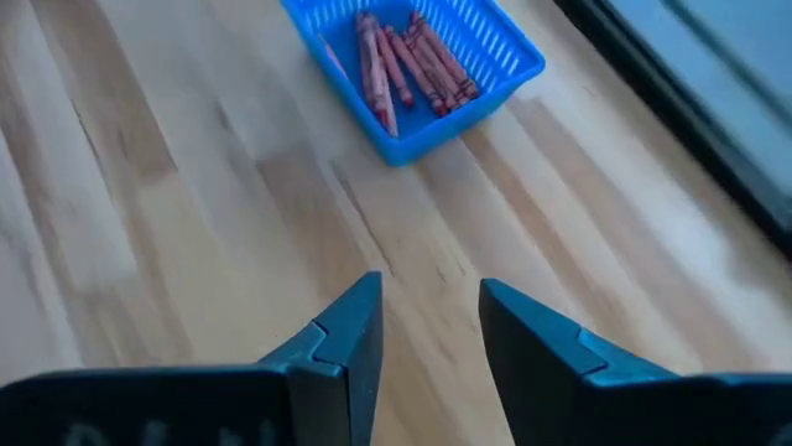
From the hand camera's perspective, the blue basket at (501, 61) is offset from the gripper centerline by 6.3 centimeters up.
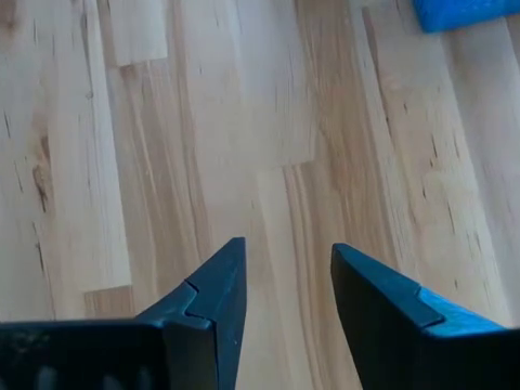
From the hand camera's perspective, the blue basket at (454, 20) is offset from the gripper centerline by 8.0 centimeters up.
